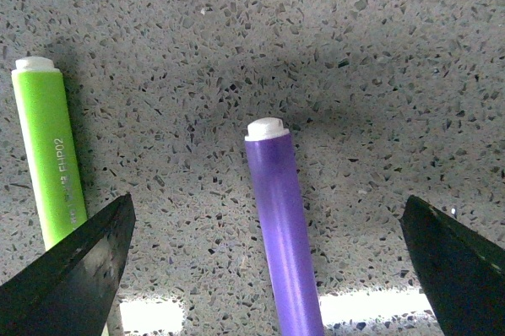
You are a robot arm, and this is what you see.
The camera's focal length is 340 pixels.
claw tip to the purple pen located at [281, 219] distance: 0.5 inches
